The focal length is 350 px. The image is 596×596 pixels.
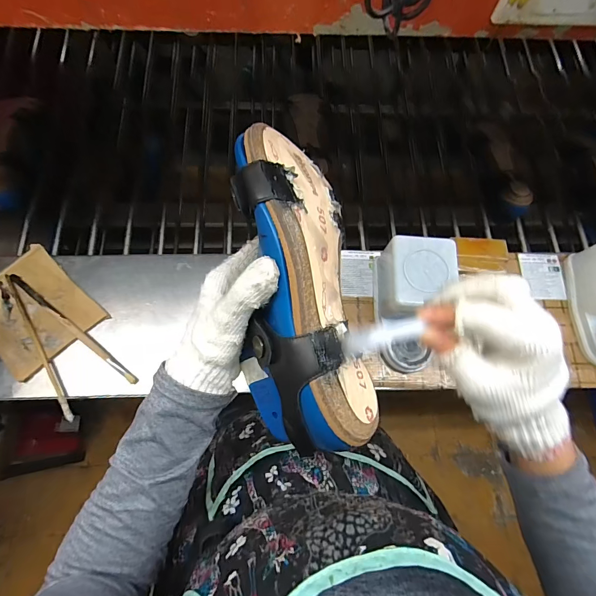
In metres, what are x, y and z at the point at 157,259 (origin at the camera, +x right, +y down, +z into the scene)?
(-0.245, -0.067, 0.609)

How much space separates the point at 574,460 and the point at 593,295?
411 millimetres

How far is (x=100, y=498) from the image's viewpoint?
276mm

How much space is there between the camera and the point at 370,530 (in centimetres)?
17.6

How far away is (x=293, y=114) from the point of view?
0.681m

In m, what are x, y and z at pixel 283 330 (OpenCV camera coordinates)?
(-0.010, 0.023, 0.241)

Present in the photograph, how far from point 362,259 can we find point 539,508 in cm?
42.2

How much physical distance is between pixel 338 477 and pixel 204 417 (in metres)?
0.151

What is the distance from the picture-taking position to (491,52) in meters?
0.923

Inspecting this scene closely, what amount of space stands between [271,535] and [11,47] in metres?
1.126

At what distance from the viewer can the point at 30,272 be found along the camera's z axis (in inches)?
23.10

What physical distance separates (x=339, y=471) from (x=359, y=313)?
285mm

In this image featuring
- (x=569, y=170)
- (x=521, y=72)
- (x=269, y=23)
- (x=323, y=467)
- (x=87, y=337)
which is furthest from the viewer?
(x=521, y=72)

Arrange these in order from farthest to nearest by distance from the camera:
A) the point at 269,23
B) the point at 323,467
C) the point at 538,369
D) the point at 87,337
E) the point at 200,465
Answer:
the point at 87,337, the point at 200,465, the point at 323,467, the point at 269,23, the point at 538,369

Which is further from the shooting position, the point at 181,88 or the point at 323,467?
the point at 181,88

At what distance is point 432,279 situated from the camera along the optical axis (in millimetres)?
498

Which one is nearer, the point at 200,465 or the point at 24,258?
the point at 200,465

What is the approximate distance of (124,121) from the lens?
1.072 meters

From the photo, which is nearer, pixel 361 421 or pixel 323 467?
pixel 361 421

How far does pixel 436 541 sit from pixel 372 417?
79mm

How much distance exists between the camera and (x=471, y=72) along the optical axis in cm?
100.8

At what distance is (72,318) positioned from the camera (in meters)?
0.567

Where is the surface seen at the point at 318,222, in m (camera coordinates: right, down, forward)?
(0.015, -0.054, 0.253)
